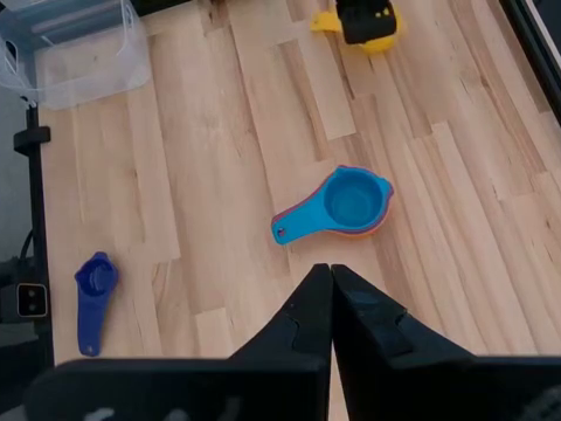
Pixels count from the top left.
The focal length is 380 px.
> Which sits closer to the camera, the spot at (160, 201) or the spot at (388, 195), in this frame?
The spot at (388, 195)
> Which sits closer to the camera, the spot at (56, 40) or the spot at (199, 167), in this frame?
The spot at (199, 167)
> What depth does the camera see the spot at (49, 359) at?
50.8 centimetres
